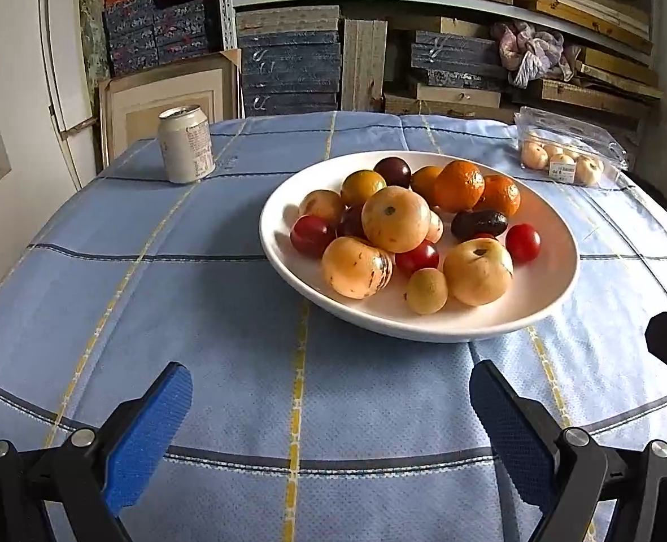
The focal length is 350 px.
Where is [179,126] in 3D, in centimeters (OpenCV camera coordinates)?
(-17.7, -16.6, 34.7)

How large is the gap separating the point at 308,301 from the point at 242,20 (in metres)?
1.306

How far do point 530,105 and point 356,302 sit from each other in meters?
1.376

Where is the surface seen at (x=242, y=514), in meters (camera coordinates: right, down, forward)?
(-0.043, 0.117, 0.132)

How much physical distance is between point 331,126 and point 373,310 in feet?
1.316

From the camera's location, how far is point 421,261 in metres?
0.226

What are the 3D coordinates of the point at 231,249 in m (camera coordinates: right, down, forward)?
(-0.087, -0.018, 0.288)

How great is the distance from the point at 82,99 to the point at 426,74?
1.427m

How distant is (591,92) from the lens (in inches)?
37.55

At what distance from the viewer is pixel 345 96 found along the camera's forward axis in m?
1.246

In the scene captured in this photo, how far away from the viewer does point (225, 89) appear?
44.10 inches

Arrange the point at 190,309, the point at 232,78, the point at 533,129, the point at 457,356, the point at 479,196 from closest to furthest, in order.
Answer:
1. the point at 457,356
2. the point at 190,309
3. the point at 479,196
4. the point at 533,129
5. the point at 232,78

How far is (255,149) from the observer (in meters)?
0.469

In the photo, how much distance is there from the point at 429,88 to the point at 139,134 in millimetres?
1164

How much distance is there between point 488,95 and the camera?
1149 millimetres

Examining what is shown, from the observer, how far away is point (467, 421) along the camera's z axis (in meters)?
0.168

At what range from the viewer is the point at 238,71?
1.102 m

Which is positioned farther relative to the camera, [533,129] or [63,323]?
[533,129]

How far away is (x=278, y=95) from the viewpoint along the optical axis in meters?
1.241

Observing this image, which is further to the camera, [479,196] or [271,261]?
[479,196]

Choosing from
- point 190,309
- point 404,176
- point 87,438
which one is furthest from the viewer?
point 404,176

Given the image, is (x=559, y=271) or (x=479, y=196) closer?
(x=559, y=271)

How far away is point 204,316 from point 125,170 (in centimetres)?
34.3
